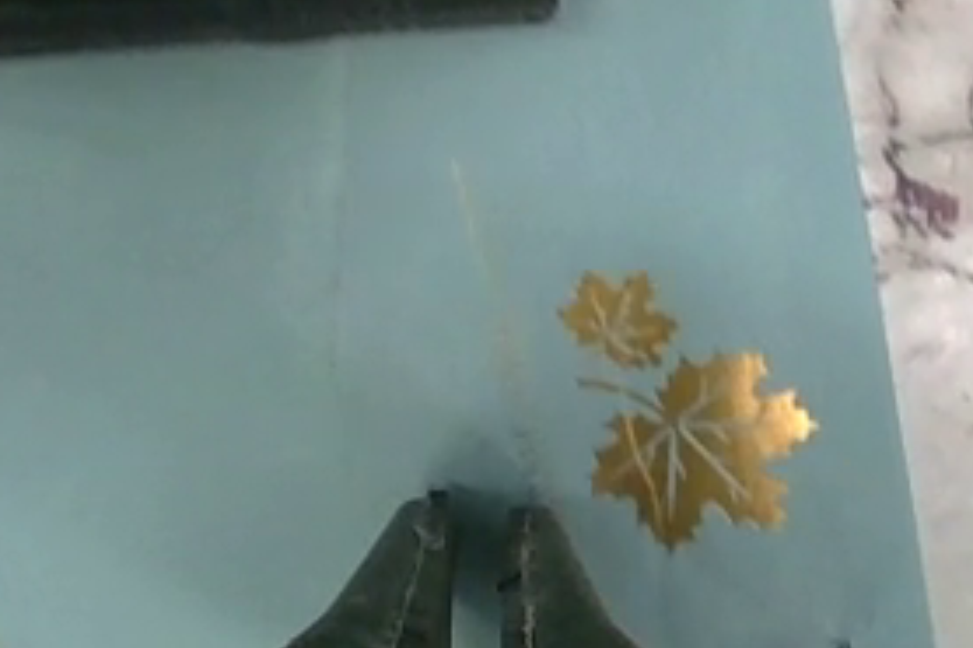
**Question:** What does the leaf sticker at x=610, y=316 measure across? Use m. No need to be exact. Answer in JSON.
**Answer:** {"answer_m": 0.01}

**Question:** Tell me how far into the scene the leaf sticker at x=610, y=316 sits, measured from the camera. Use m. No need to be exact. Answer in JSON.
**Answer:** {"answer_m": 0.14}

